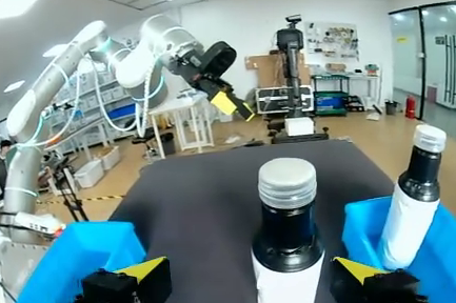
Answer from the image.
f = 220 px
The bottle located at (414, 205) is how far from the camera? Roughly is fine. 8 inches.
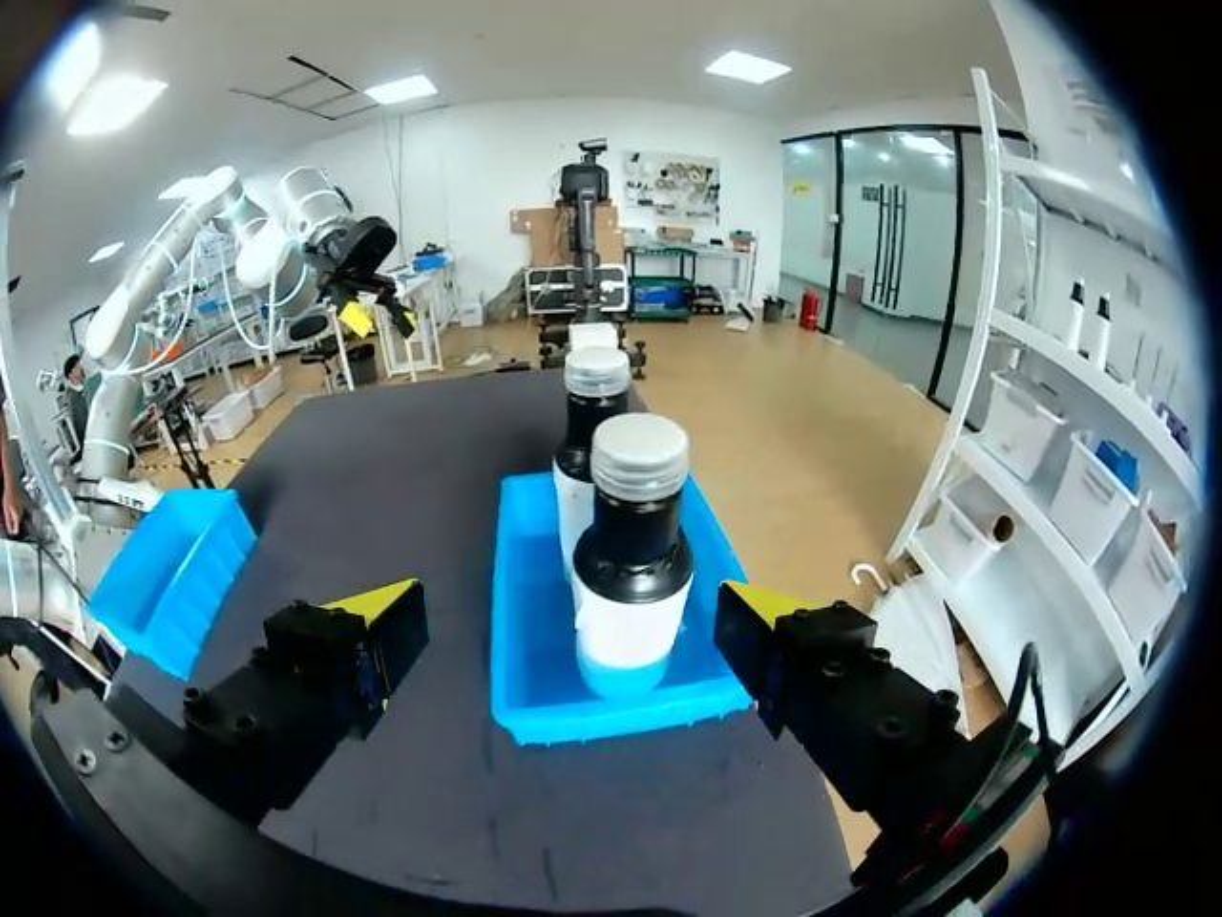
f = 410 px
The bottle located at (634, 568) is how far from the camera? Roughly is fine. 6 inches.
